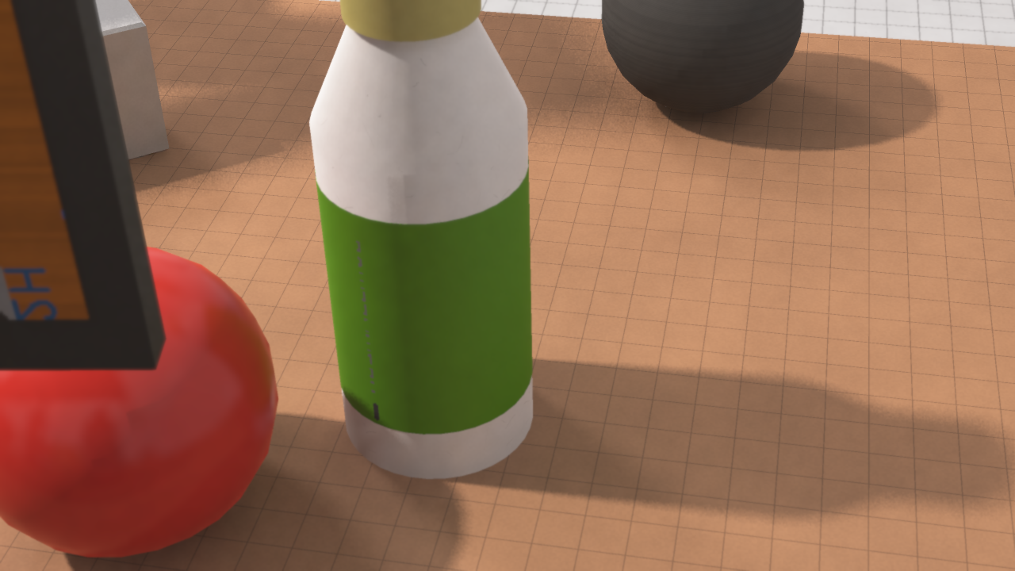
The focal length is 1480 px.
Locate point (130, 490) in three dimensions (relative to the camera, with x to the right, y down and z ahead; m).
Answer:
(-0.079, 0.043, 0.312)

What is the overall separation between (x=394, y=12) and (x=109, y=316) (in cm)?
9.7

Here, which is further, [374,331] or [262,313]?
[262,313]

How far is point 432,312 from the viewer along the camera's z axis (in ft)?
1.10

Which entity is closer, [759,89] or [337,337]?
[337,337]

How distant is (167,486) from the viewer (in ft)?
1.03

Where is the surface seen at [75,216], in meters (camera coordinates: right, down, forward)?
(-0.066, -0.011, 0.225)

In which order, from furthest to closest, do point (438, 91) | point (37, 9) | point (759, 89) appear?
1. point (759, 89)
2. point (438, 91)
3. point (37, 9)

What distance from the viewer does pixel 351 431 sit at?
37.4 centimetres

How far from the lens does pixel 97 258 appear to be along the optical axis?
230 mm

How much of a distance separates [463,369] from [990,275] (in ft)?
0.56

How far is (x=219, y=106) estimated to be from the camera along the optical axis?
1.695 feet

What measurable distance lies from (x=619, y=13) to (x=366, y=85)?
18.3cm

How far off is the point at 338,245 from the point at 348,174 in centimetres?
2.2

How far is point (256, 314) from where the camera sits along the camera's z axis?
42.1 cm

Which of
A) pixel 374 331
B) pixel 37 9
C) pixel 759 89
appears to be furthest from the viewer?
pixel 759 89

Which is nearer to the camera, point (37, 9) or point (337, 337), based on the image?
point (37, 9)

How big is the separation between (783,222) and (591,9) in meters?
1.79

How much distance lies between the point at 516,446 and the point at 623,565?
0.153ft

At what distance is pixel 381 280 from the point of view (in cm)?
33.2

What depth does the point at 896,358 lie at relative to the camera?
39.9 centimetres

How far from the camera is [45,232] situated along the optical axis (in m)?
0.23

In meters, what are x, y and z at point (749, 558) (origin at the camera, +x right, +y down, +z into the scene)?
(0.056, 0.063, 0.343)
